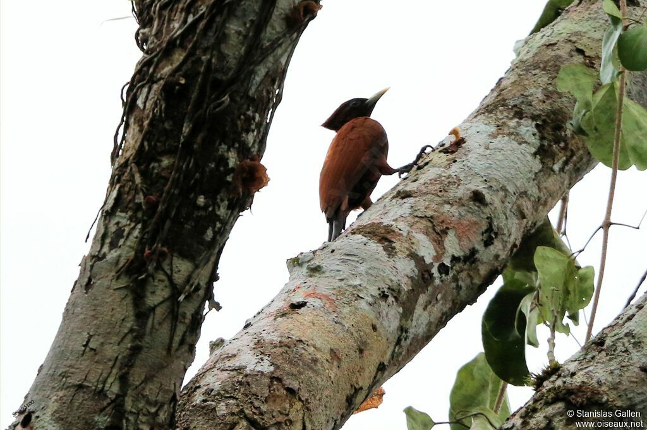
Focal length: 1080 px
The camera sees the green leaf seen at (506, 333) at a depth of 116.2 centimeters.
The 3D distance between the spot at pixel (235, 356) and the green leaf seen at (506, 333) comes to 36.9 centimeters.
The camera sees the spot at pixel (124, 236) at a depth of 85.2 centimeters.
